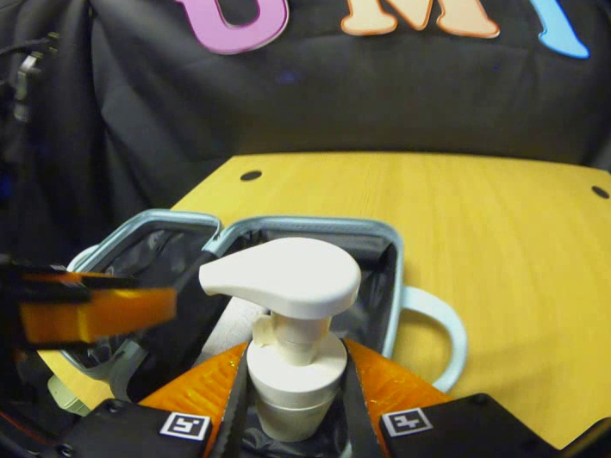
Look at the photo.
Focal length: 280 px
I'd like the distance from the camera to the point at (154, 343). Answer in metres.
0.223 metres
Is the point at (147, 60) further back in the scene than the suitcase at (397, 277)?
yes
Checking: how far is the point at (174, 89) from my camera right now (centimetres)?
60.8 centimetres
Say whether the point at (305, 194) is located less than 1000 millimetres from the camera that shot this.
yes
